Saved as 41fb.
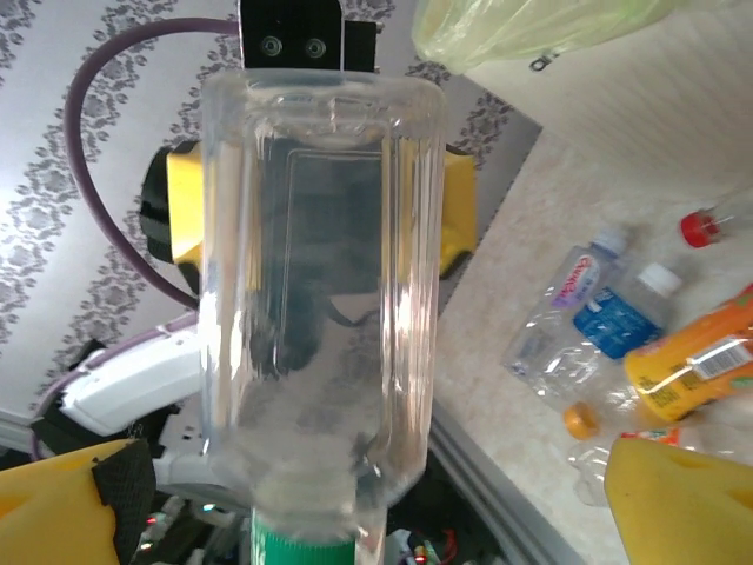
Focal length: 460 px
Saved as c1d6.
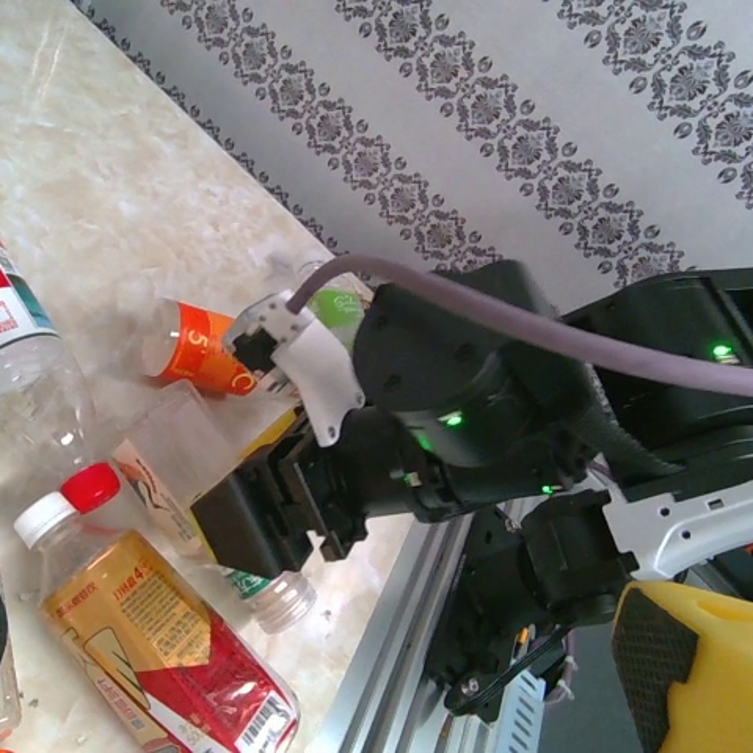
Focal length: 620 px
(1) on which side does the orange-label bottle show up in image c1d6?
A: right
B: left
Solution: B
